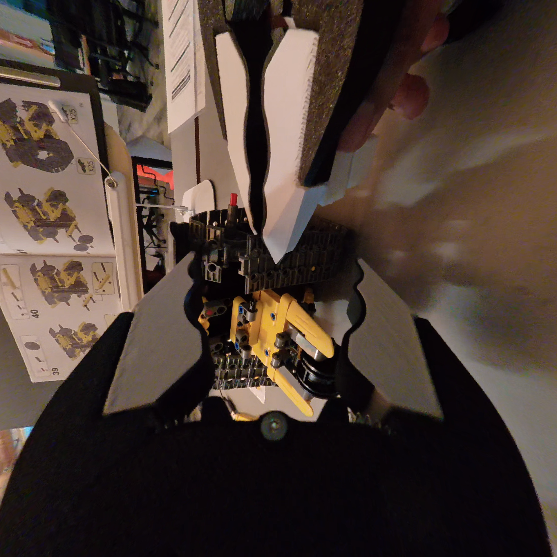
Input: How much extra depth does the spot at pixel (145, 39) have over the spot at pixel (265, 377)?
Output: 297.8 cm
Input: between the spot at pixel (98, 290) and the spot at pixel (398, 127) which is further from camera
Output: the spot at pixel (98, 290)
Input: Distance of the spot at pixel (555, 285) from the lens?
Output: 10.8 cm
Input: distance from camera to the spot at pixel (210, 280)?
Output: 16.0 cm
